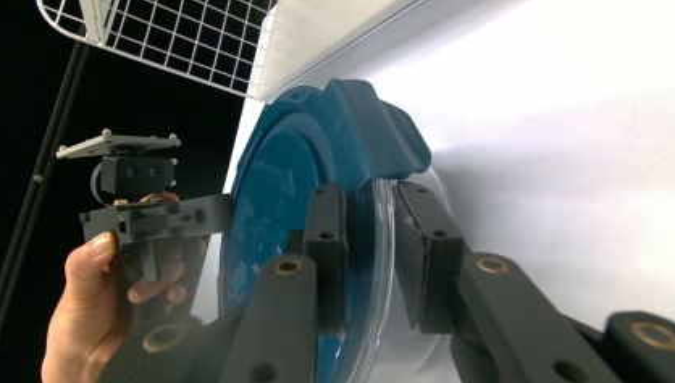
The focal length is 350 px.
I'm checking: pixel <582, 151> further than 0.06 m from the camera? yes
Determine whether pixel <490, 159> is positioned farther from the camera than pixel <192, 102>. no
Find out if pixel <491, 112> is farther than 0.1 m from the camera yes
